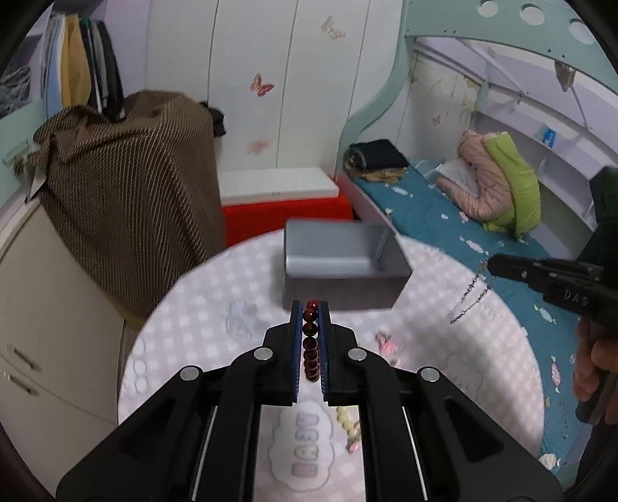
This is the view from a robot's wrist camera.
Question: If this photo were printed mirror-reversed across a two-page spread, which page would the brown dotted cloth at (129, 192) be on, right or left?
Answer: right

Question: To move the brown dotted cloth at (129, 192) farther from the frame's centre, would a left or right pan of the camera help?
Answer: right

